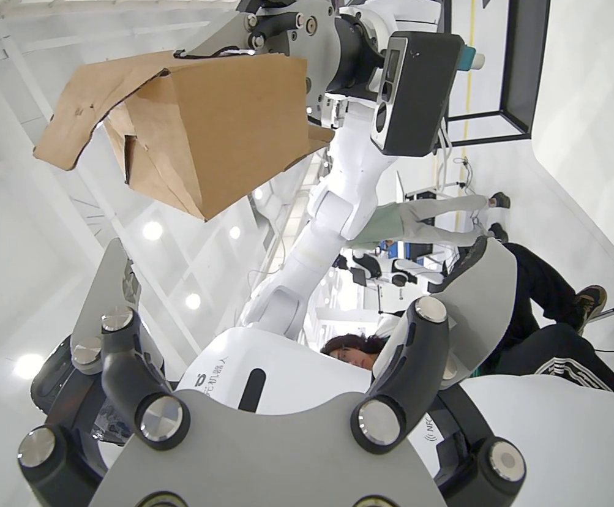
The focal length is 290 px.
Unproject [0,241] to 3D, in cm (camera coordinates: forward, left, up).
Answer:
(248.4, 291.6, 8.8)

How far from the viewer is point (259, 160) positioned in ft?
0.573

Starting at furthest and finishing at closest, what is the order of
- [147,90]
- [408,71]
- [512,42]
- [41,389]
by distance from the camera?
[512,42] > [41,389] > [408,71] > [147,90]

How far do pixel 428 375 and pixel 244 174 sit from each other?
0.137 meters

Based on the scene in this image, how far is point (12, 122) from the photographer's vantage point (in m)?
2.410

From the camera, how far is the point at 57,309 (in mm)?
2961

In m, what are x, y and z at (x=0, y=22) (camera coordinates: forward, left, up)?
(2.147, 2.909, 2.175)

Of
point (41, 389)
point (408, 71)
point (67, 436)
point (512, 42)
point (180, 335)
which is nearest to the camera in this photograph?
point (67, 436)

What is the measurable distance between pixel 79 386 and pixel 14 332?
12.755 feet

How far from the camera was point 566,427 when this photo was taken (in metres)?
0.349

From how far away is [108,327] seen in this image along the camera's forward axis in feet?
0.259

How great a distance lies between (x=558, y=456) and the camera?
1.084 feet

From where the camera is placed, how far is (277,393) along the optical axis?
0.398 meters

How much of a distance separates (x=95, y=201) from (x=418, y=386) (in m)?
3.967

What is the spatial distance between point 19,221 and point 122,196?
1.035m

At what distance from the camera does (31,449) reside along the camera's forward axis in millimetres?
60

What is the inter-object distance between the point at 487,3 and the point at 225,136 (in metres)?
2.344

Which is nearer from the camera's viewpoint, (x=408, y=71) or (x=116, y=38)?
(x=408, y=71)

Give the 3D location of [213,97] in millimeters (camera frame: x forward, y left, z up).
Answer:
(133, 47, 76)

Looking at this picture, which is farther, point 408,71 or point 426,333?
point 408,71

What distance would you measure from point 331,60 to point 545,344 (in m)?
1.081

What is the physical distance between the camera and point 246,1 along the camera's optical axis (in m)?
0.159

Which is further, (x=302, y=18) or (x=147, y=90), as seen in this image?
(x=302, y=18)
